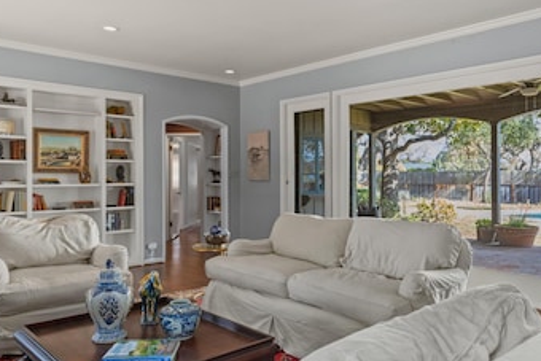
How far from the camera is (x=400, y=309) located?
279 cm

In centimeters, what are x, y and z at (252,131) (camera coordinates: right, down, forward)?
(-22, -71, 772)

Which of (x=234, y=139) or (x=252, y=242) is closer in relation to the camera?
(x=252, y=242)

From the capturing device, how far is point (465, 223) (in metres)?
4.95

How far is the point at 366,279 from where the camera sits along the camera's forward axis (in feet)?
10.7

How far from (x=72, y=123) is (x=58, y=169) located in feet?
2.08

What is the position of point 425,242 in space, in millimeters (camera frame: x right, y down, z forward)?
(1048, 418, 3295)

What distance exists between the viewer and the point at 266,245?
4.43 metres

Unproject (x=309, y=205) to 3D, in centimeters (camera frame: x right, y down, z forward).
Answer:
(54, 35, 681)

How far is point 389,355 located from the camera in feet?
3.16

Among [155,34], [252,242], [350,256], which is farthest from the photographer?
[155,34]

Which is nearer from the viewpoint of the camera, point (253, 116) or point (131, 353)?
point (131, 353)

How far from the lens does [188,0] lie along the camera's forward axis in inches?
179

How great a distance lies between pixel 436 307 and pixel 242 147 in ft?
22.2

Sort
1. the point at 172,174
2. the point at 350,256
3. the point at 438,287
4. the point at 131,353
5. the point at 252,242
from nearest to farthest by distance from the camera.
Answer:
the point at 131,353 → the point at 438,287 → the point at 350,256 → the point at 252,242 → the point at 172,174

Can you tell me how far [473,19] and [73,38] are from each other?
412 cm

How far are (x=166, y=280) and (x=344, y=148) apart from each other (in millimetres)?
2580

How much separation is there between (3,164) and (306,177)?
346cm

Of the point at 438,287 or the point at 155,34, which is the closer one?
the point at 438,287

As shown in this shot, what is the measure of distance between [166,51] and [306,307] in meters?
4.08

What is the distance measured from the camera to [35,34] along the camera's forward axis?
580 centimetres

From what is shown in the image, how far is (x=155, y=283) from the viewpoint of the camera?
2.84 metres

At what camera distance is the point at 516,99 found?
4463 mm
